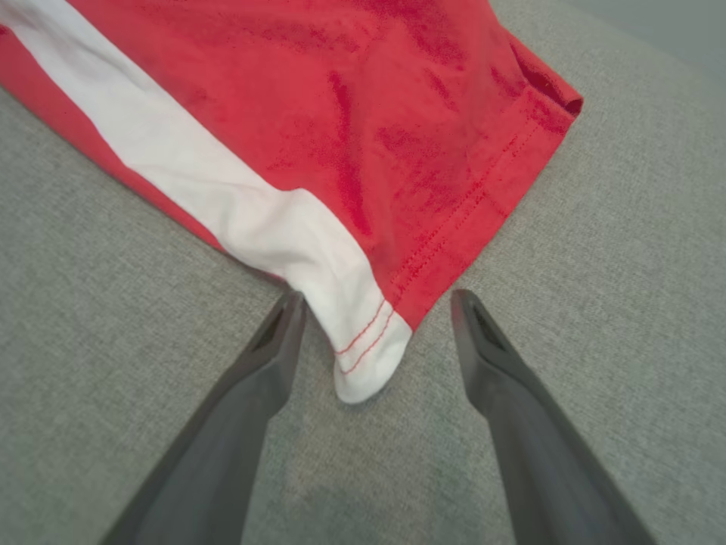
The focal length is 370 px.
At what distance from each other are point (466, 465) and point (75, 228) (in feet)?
0.505

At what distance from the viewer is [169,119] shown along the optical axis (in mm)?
147

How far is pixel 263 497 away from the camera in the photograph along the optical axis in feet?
0.347

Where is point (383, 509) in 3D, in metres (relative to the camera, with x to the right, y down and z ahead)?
(0.006, 0.068, 0.106)

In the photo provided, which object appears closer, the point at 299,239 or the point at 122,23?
the point at 299,239

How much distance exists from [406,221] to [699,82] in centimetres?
23.9

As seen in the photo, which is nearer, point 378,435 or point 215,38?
point 378,435

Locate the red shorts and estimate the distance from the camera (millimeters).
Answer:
(333,91), 153 millimeters

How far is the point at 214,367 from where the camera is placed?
0.384ft

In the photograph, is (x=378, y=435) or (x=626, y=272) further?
(x=626, y=272)

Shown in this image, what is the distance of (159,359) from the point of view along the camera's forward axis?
117 millimetres

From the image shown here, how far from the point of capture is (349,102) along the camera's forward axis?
14.5 cm

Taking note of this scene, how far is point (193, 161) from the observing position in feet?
0.456

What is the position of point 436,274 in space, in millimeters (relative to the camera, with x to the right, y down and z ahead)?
(26, 1, 133)

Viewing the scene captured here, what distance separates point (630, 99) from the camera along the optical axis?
20.1 cm

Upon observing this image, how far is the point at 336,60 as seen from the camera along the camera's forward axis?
0.520ft

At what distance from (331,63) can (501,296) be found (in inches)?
4.68

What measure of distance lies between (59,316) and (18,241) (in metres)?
0.035
